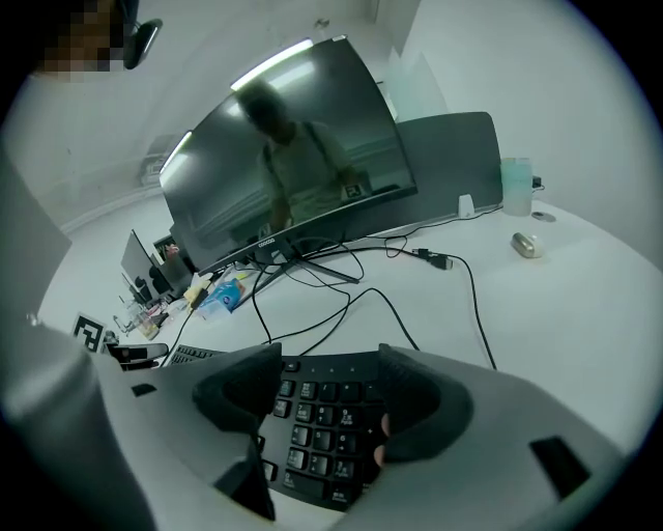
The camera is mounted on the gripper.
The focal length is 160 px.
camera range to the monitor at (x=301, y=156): 0.232 m.
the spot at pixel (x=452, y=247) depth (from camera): 0.241 m.
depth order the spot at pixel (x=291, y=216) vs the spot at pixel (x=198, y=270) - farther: The spot at pixel (x=198, y=270).
